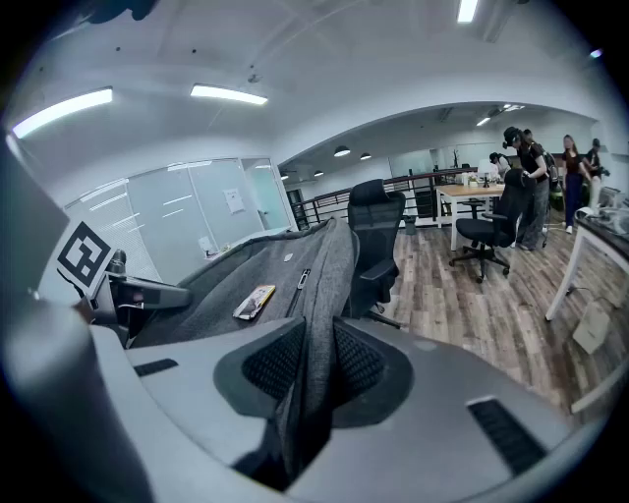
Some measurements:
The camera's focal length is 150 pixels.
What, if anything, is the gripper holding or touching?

Dark grey fabric

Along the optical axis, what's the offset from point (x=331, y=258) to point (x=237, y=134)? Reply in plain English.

The difference in camera distance, point (x=237, y=134) minus point (x=331, y=258), is 2.32 m.

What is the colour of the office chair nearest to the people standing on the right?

Black

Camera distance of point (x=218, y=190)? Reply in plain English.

The image puts point (x=218, y=190) at a depth of 2.33 m.

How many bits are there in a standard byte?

Eight bits

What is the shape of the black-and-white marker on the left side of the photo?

Square

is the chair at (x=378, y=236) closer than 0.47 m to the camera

no

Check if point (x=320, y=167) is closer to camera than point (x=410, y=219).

no

